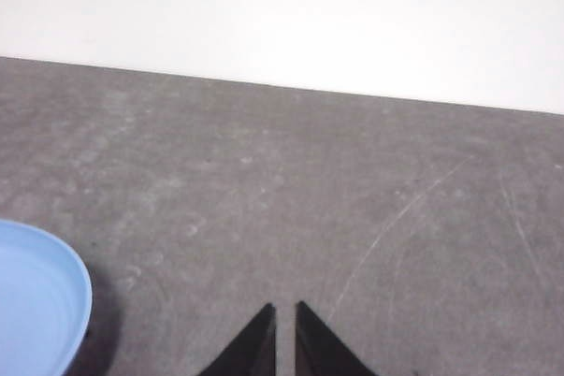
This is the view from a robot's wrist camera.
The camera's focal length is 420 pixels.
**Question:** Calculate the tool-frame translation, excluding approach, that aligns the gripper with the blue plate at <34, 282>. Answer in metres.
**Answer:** Left: 0.161 m, then down: 0.066 m

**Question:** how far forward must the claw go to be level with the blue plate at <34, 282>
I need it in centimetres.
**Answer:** 13.4 cm

